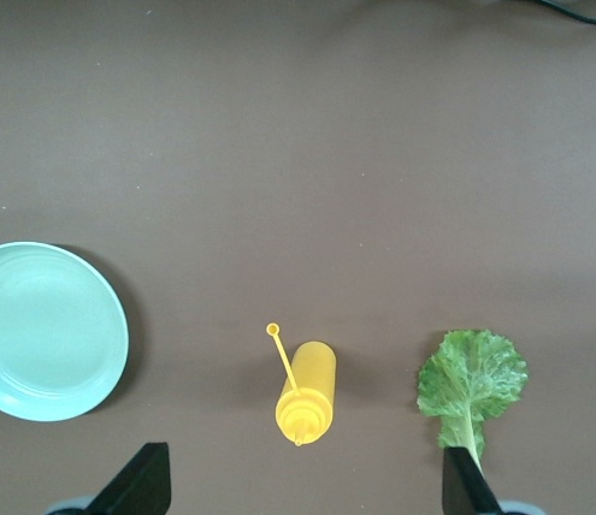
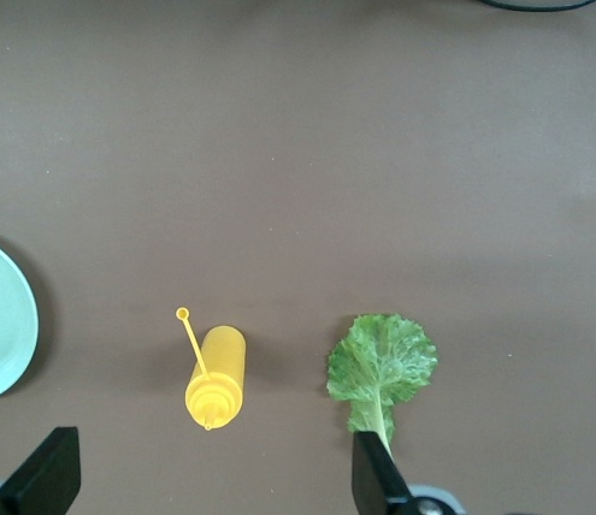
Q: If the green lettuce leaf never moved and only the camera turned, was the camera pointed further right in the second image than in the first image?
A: yes
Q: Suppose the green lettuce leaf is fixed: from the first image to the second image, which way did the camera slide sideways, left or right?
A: right
